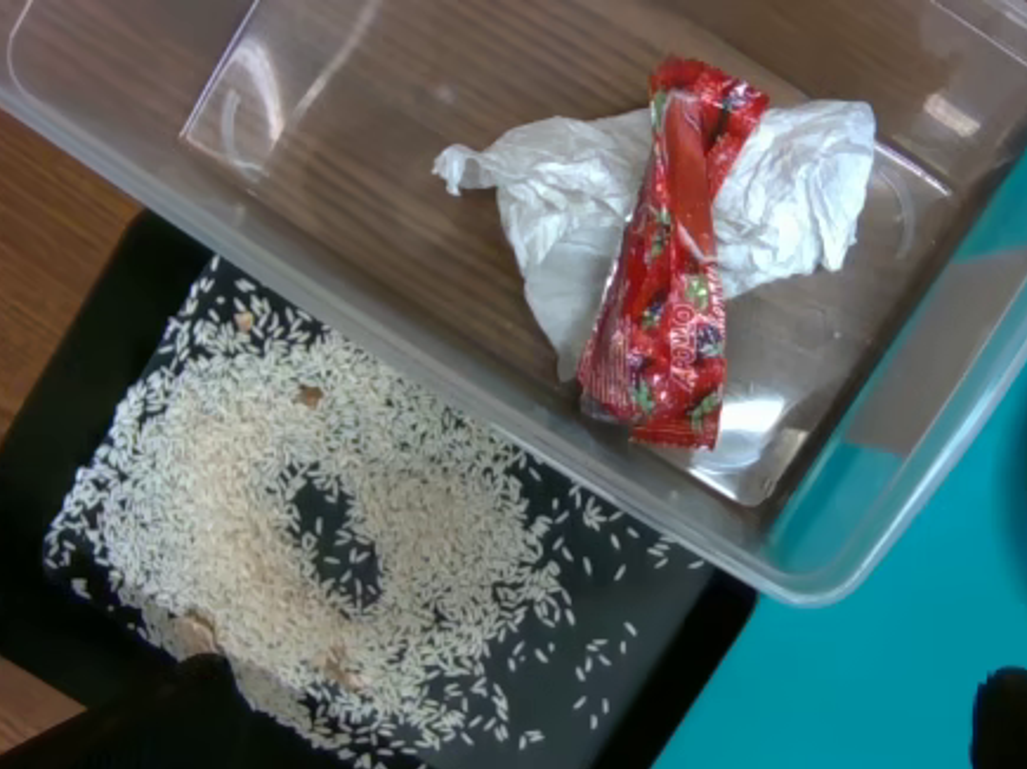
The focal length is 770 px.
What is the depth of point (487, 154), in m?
0.254
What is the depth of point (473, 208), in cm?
31.6
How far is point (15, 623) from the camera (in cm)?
30.4
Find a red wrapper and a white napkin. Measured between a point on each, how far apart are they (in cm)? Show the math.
Red wrapper: at (652, 355), depth ≈ 26.8 cm
White napkin: at (565, 166), depth ≈ 26.0 cm
Difference across the image ≈ 7.0 cm
Depth difference = 26.8 - 26.0 = 0.8 cm
Distance = √(difference across the image² + depth difference²) = √(7.0² + 0.8²) = 7.0 cm
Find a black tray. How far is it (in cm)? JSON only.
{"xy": [8, 605], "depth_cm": 30.6}
